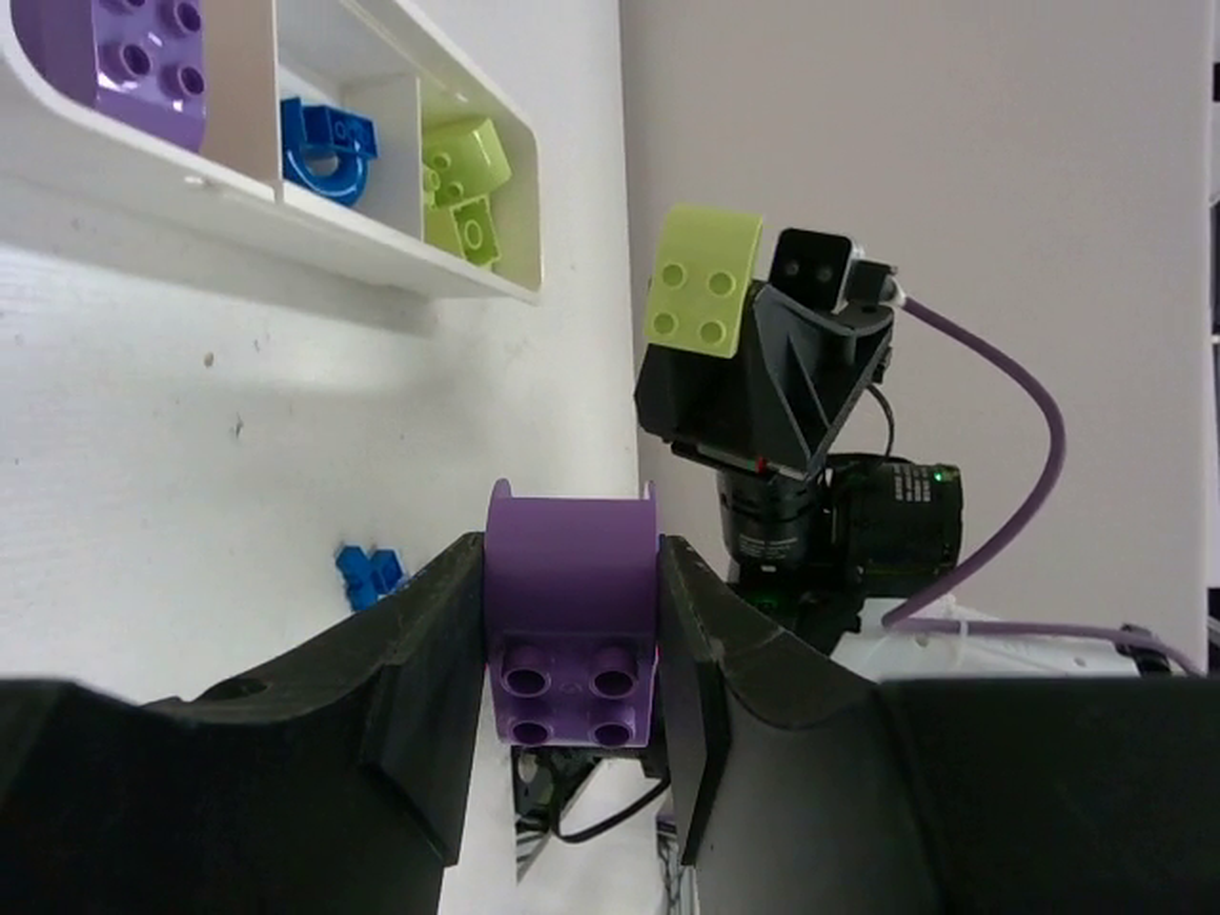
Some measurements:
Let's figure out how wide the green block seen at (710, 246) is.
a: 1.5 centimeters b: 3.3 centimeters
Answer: b
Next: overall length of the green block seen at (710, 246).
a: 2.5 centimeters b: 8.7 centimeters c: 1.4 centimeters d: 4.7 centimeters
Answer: d
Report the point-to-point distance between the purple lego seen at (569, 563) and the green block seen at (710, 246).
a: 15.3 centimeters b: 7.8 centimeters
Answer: a
